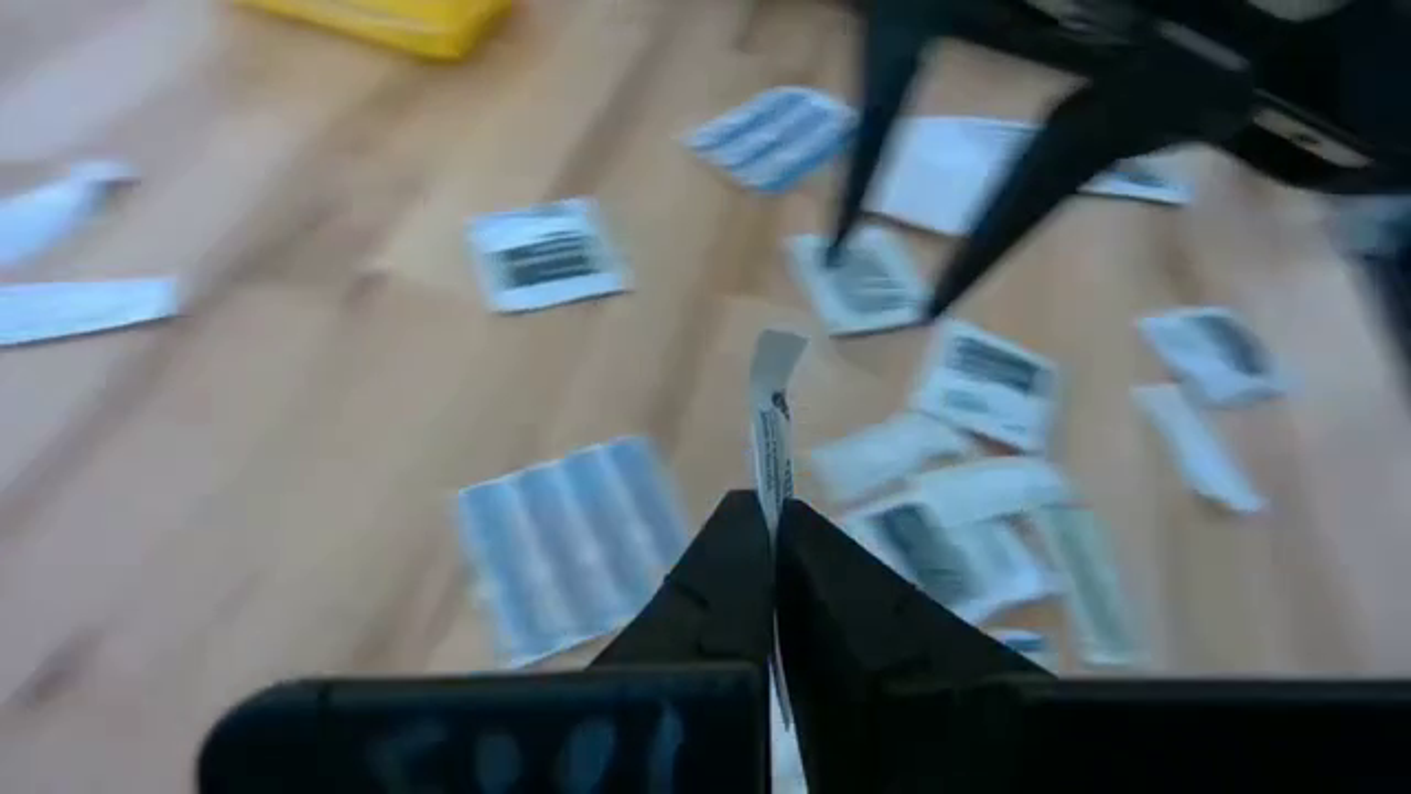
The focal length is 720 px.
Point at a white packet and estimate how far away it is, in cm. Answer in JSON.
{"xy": [1213, 473], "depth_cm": 27.8}
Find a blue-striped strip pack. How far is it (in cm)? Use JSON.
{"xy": [569, 526], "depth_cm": 22.2}
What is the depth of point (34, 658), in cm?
17.7
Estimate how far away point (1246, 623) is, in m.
0.241
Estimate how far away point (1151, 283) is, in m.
0.341
